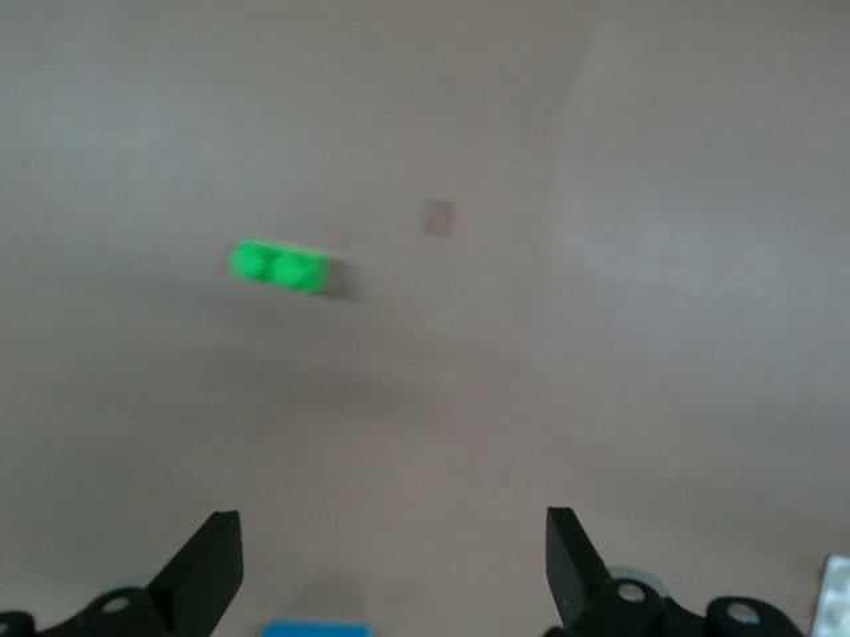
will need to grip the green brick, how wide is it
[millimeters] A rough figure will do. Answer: I'd put it at 32 mm.
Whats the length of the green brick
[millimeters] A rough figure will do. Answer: 77 mm.
